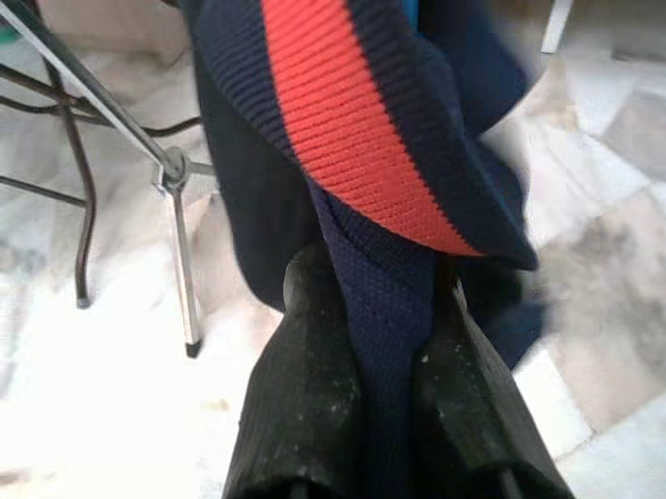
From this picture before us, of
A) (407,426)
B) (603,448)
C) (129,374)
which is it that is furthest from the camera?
(129,374)

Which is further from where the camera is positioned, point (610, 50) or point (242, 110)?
point (610, 50)

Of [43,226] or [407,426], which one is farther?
[43,226]

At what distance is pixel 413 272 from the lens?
0.06 m

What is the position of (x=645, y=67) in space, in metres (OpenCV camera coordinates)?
(0.744, -0.441, 0.991)

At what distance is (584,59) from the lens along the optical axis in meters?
1.04

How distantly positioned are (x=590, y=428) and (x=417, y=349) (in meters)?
0.75

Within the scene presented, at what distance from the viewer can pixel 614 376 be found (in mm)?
678

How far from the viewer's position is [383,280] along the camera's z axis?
6.0 cm

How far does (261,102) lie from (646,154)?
1.08 m

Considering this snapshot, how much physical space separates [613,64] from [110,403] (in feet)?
4.47

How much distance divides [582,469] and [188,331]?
0.69 m

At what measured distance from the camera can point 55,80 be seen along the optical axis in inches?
29.87

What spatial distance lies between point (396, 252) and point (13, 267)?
1268 millimetres

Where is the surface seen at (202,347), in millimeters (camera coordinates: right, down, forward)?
(-260, 190, 821)

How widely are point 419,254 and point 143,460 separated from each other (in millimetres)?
856

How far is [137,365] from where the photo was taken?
825 millimetres

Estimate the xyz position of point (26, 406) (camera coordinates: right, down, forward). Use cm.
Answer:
(-62.0, 31.4, 83.4)

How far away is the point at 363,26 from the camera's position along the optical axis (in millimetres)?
53

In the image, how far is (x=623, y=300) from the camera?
2.421 feet

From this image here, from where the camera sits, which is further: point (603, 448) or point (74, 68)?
point (603, 448)

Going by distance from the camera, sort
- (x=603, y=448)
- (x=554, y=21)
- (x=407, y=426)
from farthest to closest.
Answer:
(x=554, y=21) > (x=603, y=448) > (x=407, y=426)

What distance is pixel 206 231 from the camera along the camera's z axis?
965 millimetres
